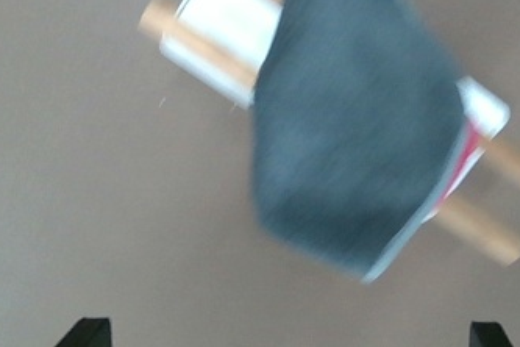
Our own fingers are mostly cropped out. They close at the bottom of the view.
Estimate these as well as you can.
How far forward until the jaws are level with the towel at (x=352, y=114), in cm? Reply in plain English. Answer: The fingertips would come level with the towel at (x=352, y=114) after a forward move of 14.0 centimetres.
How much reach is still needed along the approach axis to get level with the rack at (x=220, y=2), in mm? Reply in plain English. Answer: The approach-axis offset between the TCP and the rack at (x=220, y=2) is 259 millimetres.
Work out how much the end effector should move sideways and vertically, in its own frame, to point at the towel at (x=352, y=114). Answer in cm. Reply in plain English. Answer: The alignment correction needed for the towel at (x=352, y=114) in the end effector's frame is 2.0 centimetres to the right and 4.5 centimetres up.
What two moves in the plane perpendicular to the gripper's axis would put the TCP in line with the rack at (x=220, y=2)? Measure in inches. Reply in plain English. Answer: To center the rack at (x=220, y=2) on the tool axis, the gripper moves 2.6 inches to the left and 4.3 inches up.
